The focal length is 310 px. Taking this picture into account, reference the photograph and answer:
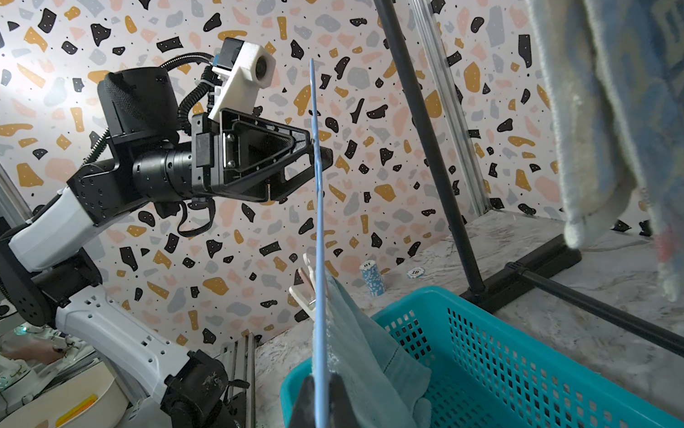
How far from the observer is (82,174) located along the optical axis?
343 mm

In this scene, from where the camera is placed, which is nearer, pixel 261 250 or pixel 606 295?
pixel 606 295

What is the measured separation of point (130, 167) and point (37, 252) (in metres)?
0.214

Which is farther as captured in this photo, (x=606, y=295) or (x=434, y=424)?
(x=606, y=295)

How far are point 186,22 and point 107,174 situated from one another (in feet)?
1.722

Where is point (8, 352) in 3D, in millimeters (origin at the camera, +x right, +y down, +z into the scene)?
(-1236, 478, 1042)

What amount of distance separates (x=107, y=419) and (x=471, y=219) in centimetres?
102.7

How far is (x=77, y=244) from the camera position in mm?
391

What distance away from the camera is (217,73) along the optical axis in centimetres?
30.6

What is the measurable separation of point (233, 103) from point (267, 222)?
1.669 feet

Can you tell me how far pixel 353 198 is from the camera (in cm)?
83.1

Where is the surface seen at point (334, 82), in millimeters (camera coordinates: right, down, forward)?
(-23, -314, 783)

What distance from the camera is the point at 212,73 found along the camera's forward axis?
0.314 meters

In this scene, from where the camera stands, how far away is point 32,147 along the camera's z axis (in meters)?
0.614

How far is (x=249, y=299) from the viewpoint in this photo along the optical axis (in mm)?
783

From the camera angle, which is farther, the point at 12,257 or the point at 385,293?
the point at 385,293

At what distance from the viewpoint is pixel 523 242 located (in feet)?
2.210

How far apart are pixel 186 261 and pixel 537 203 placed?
85.6cm

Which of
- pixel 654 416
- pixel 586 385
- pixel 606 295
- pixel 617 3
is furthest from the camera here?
pixel 606 295

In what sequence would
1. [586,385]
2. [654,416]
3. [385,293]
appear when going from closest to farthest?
1. [654,416]
2. [586,385]
3. [385,293]

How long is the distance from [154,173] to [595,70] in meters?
0.350

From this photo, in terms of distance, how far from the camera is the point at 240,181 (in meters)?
0.263

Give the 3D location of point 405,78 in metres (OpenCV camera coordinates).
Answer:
(0.087, -0.179, 0.441)
